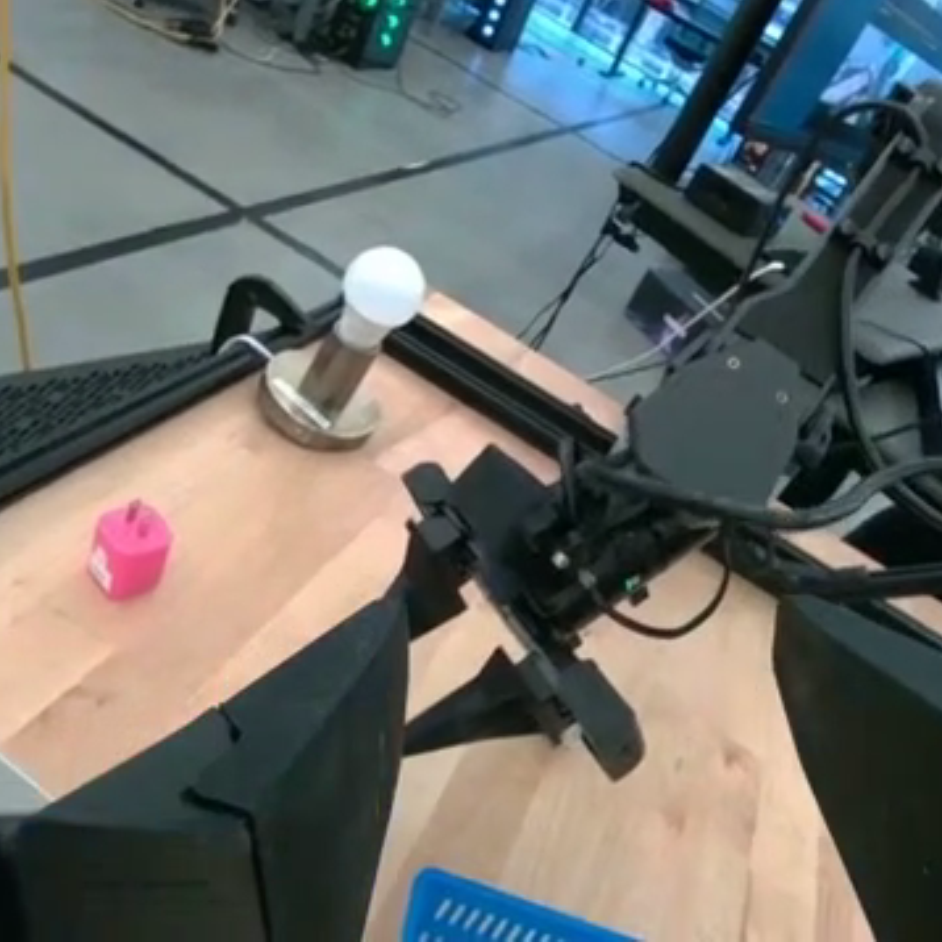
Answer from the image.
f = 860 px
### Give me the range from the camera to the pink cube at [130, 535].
About 18.2 inches

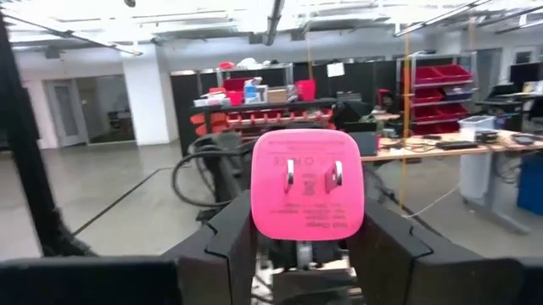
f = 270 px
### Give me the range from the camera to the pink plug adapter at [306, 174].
About 3.4 inches

